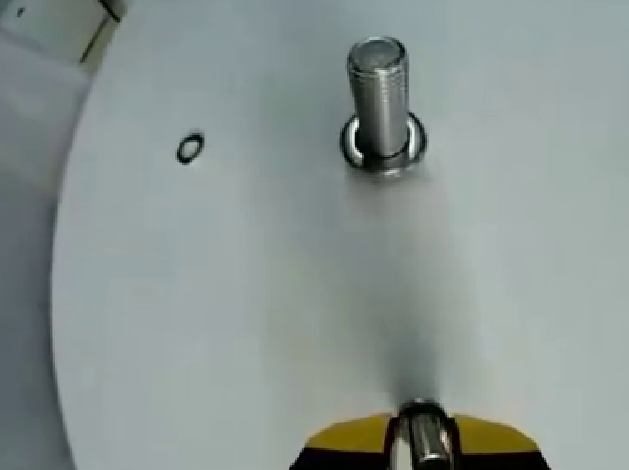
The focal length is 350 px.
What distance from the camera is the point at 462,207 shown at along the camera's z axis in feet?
0.461

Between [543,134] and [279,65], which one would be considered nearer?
[543,134]

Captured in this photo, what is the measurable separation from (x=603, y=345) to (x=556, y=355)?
24 millimetres

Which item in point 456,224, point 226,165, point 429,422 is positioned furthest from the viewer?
point 226,165

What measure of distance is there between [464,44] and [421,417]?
192 mm

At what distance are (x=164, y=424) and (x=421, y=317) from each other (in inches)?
5.25

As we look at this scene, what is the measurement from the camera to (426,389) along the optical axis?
123 millimetres

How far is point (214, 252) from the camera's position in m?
0.163

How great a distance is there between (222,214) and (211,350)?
0.063 meters

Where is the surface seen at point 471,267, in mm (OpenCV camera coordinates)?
(63, 13, 132)

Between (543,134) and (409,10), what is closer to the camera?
(543,134)

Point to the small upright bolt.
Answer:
(426, 445)

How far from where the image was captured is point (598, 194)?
12.6cm

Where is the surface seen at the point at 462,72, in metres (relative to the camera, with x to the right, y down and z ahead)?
(0.073, -0.089, 0.163)

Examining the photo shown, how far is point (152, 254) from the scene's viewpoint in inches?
6.83

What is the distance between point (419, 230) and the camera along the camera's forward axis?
14.2cm

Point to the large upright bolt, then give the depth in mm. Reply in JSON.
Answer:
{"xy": [382, 104], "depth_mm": 108}

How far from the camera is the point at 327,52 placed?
187 millimetres

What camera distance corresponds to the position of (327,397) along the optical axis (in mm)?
131
